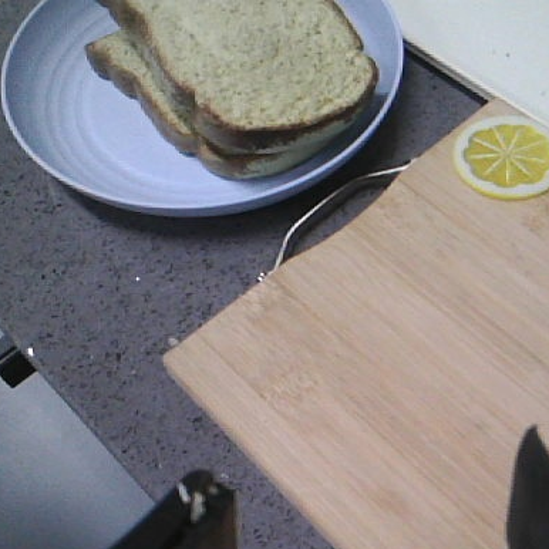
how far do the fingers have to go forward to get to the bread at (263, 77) The bread at (263, 77) is 28.1 cm ahead.
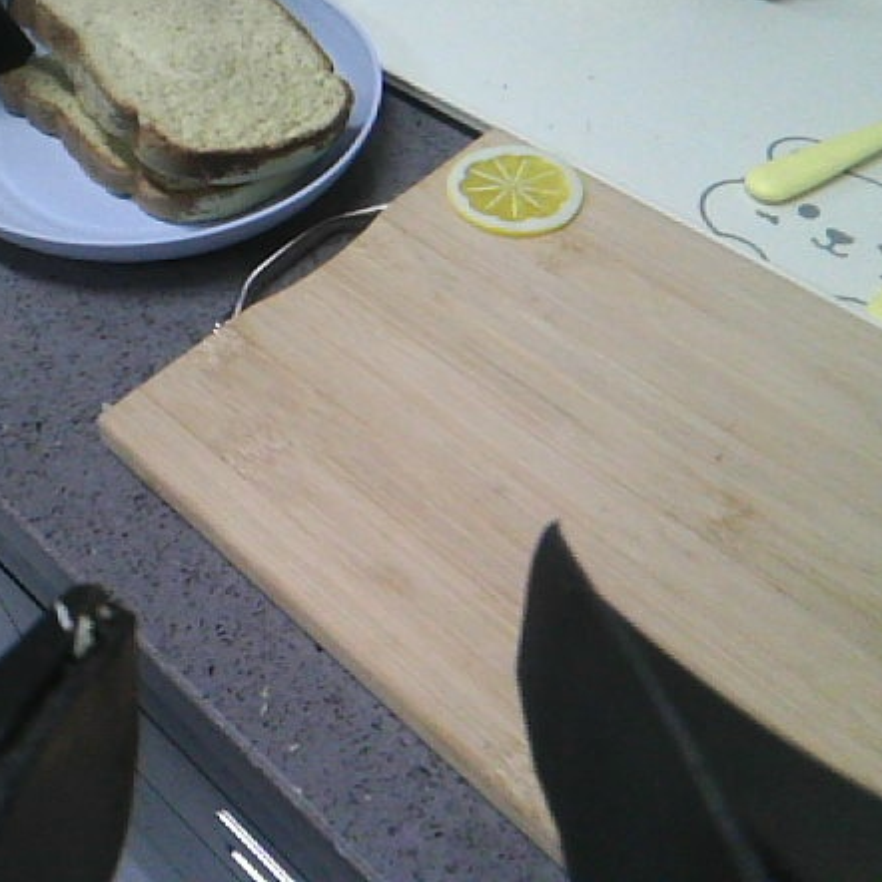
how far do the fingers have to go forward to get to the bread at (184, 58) The bread at (184, 58) is 35.1 cm ahead.
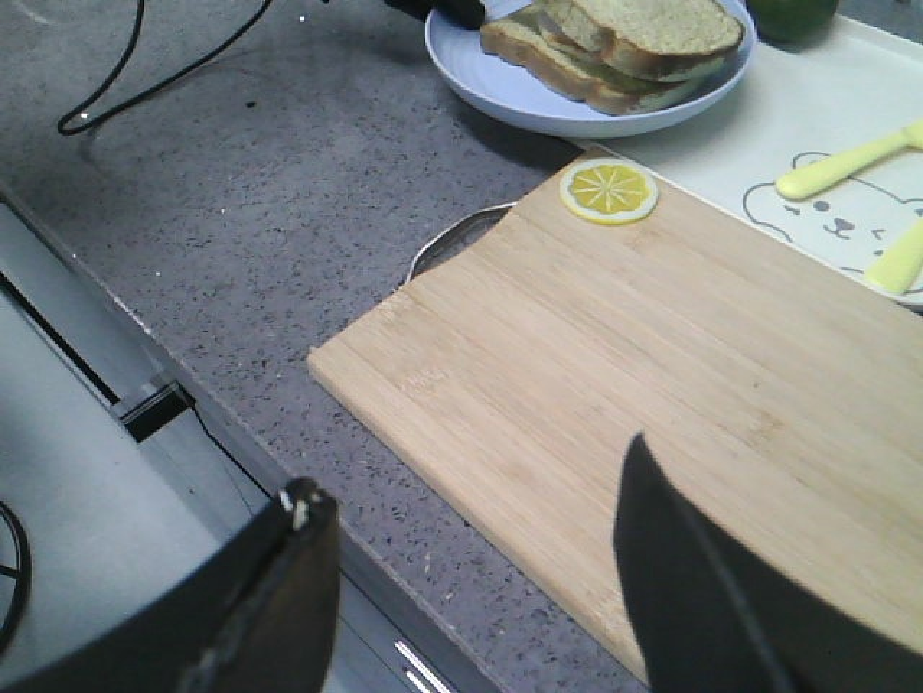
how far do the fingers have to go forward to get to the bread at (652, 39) The bread at (652, 39) is 37.7 cm ahead.
